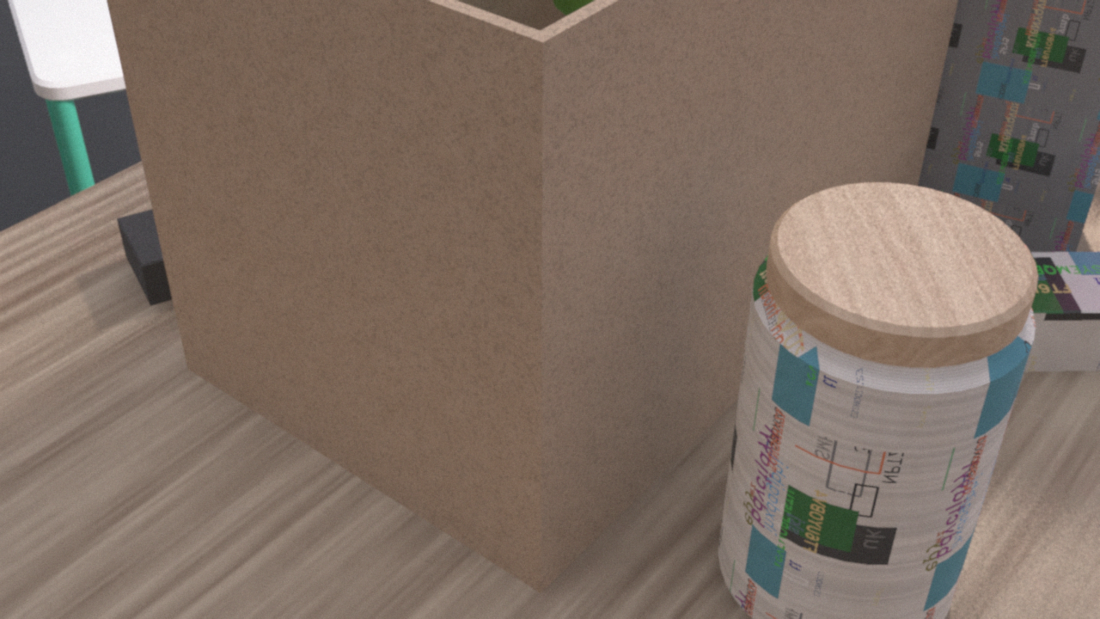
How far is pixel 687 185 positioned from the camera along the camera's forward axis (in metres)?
0.43

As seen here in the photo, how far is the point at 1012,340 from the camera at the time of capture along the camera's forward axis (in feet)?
1.22

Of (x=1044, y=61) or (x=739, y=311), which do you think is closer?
(x=739, y=311)

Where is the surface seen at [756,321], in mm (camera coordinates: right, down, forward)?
(64, 4, 395)

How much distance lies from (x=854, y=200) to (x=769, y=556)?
0.399 ft

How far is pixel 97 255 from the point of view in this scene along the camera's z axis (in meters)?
0.63

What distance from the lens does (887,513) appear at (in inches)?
15.53

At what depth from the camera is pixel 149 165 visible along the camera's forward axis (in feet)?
1.63

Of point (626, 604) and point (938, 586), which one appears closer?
point (938, 586)

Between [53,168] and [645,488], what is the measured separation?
2128mm

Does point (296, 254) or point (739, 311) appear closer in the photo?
point (296, 254)

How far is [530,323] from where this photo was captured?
0.39m

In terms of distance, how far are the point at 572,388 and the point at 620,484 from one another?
77mm

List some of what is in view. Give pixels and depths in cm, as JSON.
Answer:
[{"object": "jar", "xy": [872, 402], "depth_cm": 36.9}]

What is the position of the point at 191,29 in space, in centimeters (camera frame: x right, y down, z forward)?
(-12.1, -9.5, 43.2)

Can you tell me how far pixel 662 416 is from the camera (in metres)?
0.49

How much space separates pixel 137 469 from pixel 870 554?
29.0 centimetres

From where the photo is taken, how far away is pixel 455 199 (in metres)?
0.39
